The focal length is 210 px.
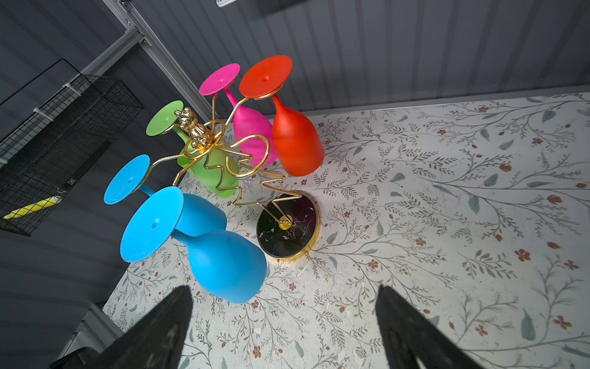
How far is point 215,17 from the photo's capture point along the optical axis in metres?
0.57

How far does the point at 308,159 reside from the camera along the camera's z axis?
350 millimetres

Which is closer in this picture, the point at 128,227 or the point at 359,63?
the point at 128,227

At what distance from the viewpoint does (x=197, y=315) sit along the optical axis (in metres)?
0.47

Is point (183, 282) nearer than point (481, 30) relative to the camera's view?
No

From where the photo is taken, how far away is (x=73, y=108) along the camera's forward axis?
554 mm

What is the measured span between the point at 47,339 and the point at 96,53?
0.76 m

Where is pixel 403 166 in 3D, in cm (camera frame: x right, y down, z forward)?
(26.3, -2.7, 45.6)

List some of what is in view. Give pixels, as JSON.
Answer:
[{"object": "wine glass rack", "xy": [287, 230]}, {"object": "black wire basket", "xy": [64, 128]}]

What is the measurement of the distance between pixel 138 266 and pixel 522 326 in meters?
0.85

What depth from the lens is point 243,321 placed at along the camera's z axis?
0.42m

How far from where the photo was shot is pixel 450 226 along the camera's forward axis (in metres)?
0.36

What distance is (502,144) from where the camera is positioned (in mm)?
397

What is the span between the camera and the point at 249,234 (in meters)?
0.53

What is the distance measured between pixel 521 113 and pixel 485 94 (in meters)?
0.10

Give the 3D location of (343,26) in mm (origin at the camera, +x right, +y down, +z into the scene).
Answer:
(138, -334, 479)

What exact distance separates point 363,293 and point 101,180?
0.77 meters

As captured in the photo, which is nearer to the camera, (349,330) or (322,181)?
(349,330)
